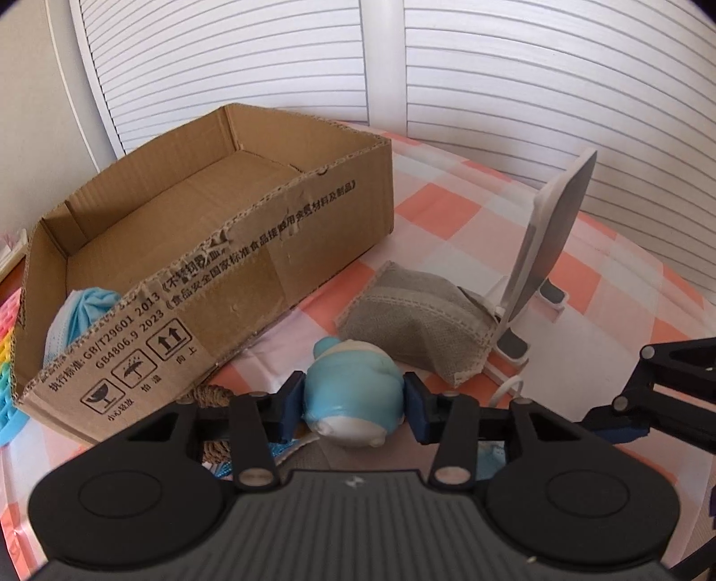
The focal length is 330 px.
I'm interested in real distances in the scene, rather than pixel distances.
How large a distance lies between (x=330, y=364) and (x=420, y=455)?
6.5 centimetres

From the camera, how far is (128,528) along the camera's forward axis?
37 mm

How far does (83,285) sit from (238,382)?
0.645ft

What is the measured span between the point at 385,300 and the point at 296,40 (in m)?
0.419

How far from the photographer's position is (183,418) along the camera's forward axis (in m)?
0.083

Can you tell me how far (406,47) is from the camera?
30.2cm

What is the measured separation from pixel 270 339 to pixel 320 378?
0.076 meters

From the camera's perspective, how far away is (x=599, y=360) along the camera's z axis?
0.519 feet

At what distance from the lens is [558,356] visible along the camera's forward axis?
0.541ft

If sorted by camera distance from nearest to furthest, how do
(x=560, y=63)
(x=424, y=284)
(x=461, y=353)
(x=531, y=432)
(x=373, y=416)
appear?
(x=531, y=432)
(x=373, y=416)
(x=461, y=353)
(x=424, y=284)
(x=560, y=63)

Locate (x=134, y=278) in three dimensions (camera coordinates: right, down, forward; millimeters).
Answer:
(-177, -18, 226)

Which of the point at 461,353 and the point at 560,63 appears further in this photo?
the point at 560,63

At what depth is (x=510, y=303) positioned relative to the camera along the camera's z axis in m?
0.132

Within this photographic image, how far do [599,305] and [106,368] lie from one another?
294 mm

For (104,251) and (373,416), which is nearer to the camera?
(373,416)

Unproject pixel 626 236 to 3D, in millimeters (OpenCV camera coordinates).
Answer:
(387, -91, 348)

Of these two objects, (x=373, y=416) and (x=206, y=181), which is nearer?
(x=373, y=416)

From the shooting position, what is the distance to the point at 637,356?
0.517 ft

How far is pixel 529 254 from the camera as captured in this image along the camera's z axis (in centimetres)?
11.0

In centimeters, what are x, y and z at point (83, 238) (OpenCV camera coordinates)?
(-29.0, -6.7, 26.7)

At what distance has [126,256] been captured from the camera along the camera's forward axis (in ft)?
0.811

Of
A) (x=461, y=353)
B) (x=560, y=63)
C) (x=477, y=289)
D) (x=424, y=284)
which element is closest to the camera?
(x=461, y=353)

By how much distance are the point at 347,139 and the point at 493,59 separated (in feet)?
0.762
